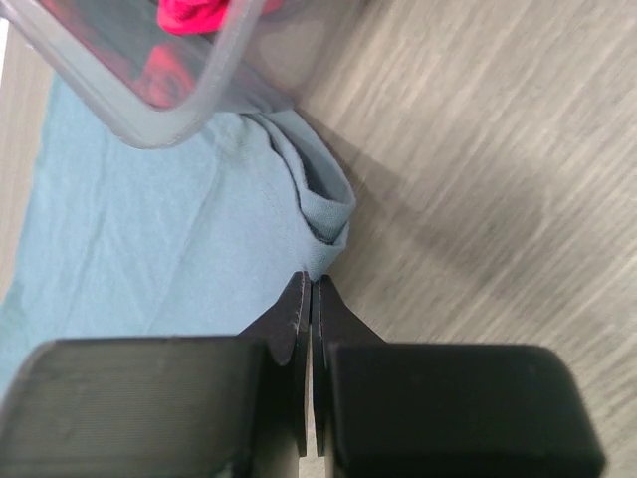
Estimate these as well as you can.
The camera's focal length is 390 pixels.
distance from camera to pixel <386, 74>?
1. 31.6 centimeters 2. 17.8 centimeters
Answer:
2
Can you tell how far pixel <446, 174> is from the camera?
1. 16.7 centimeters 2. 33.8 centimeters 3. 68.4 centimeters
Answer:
1
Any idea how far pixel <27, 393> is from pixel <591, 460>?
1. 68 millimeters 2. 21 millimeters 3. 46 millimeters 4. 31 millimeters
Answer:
3
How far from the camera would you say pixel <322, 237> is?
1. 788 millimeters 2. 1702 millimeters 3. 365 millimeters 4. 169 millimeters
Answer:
4
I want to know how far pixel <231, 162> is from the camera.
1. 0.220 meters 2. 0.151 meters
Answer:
1
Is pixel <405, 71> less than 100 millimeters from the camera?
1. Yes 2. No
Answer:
2
